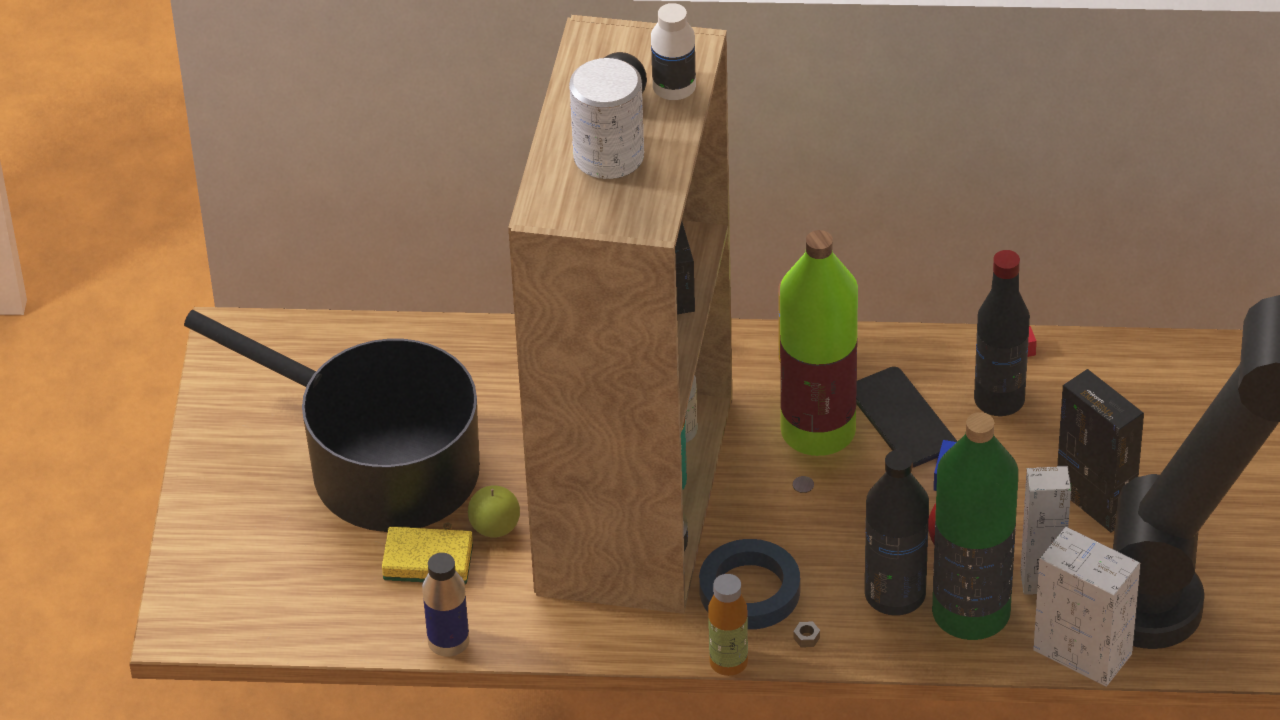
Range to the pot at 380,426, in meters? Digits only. 4.91
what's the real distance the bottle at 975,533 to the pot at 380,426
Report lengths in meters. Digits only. 0.77
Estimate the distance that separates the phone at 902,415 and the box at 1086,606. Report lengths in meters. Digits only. 0.44
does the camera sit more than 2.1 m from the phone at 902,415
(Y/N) Y
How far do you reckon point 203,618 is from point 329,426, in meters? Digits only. 0.30
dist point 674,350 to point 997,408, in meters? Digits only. 0.63
